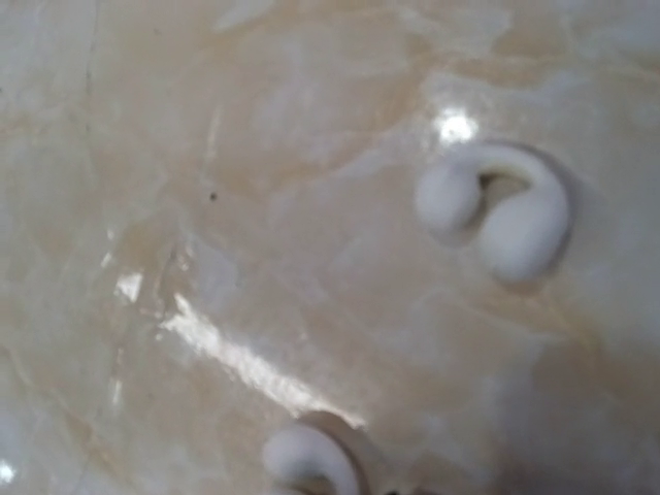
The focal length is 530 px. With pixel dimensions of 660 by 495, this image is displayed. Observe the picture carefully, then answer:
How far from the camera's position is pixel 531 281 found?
0.096m

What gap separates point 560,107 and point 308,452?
8.7 centimetres

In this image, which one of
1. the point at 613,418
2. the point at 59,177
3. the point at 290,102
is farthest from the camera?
the point at 59,177

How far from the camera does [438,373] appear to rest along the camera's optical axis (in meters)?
0.101

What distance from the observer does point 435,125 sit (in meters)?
0.104

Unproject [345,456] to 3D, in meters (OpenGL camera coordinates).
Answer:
(0.004, -0.043, -0.105)

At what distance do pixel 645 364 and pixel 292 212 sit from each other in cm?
7.8

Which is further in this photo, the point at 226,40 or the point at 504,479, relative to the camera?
the point at 226,40

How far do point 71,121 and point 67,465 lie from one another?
9.9cm

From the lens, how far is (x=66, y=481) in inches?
5.35

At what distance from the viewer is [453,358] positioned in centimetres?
10.1

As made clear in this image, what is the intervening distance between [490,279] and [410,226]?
1.9 centimetres

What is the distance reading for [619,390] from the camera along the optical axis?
0.292 feet

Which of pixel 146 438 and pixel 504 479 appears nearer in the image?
pixel 504 479

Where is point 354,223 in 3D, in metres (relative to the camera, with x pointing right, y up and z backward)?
(0.006, 0.005, -0.109)

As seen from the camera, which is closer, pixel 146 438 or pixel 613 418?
pixel 613 418

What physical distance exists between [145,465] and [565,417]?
0.101 meters

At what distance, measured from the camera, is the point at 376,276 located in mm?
107

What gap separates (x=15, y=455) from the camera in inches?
5.69

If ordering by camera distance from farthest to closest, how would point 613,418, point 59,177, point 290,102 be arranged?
point 59,177 → point 290,102 → point 613,418

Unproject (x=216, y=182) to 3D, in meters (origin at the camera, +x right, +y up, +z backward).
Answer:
(-0.026, 0.015, -0.122)

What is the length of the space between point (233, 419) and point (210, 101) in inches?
2.97

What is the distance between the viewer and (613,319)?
0.296ft
